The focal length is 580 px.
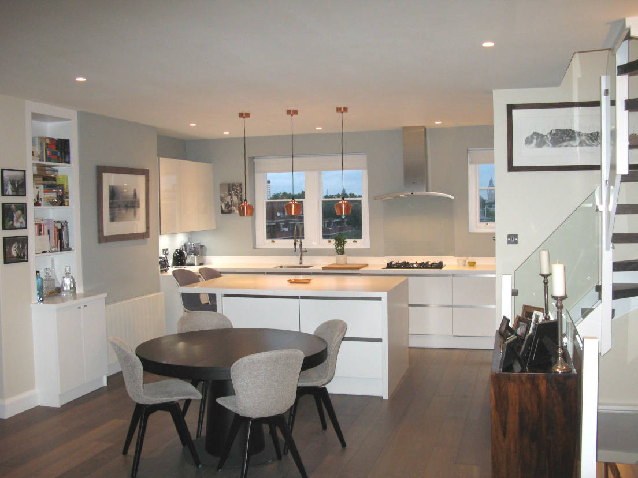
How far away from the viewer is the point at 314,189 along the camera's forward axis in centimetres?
792

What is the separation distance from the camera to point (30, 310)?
497cm

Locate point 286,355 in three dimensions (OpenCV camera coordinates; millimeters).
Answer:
(-182, 648, 3209)

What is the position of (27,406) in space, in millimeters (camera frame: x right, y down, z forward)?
(-2461, 1417, 4867)

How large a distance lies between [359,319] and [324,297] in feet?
1.18

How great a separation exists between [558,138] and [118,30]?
367 cm

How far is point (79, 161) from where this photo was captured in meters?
5.56

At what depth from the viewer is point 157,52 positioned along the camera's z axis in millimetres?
3623

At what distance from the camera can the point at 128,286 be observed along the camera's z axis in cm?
620

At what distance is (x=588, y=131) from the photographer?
4918 mm

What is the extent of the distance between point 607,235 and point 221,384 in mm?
2703

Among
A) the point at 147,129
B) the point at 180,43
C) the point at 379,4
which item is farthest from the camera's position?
the point at 147,129

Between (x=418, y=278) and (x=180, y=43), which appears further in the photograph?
(x=418, y=278)

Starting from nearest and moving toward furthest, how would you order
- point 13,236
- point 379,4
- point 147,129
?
1. point 379,4
2. point 13,236
3. point 147,129

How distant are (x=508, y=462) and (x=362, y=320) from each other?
7.38 feet

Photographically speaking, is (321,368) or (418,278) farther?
(418,278)

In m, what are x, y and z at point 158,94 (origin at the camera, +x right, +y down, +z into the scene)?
(-1.35, -1.22, 4.87)

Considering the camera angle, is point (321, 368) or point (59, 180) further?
point (59, 180)

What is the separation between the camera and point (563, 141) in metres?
4.98

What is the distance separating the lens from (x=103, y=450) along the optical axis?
12.8 feet

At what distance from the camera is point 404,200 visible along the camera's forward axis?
7.42 metres

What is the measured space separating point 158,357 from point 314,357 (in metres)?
0.96

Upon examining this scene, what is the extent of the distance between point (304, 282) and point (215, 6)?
3008 millimetres
